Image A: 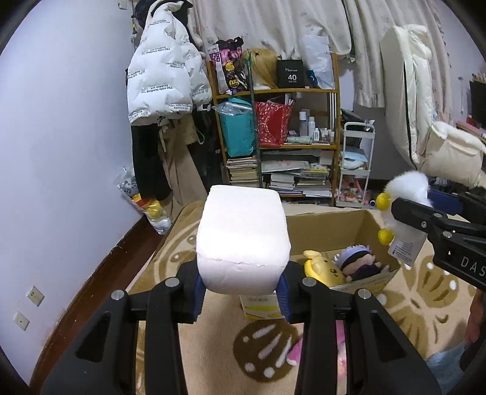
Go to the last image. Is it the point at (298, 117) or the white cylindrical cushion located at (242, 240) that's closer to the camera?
the white cylindrical cushion located at (242, 240)
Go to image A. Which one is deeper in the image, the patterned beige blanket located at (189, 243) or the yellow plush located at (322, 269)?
the patterned beige blanket
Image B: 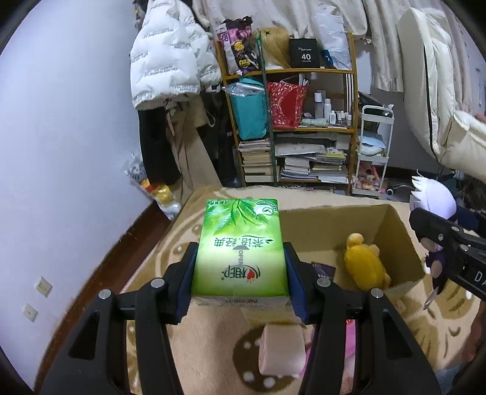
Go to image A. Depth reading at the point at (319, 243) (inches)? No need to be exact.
approx. 14 inches
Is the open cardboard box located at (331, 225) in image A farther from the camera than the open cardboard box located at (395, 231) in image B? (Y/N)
Y
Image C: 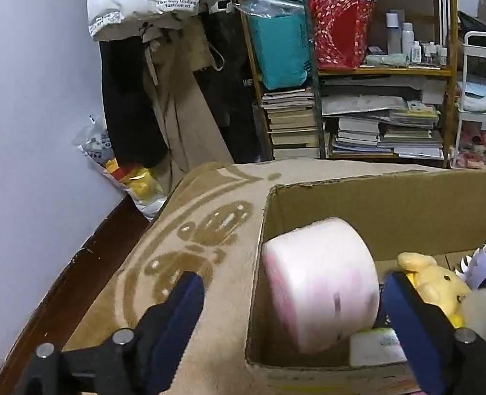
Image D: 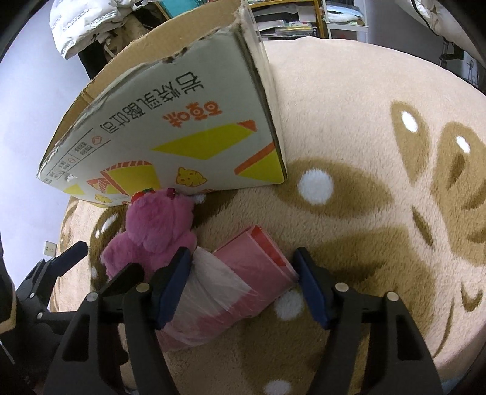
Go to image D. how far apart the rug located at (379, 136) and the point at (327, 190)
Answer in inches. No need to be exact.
approx. 3 inches
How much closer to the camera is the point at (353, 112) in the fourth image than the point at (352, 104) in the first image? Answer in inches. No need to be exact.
34 inches
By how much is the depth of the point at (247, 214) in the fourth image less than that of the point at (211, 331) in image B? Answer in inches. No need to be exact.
4 inches
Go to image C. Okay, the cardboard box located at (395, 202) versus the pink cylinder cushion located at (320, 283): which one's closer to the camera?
the pink cylinder cushion
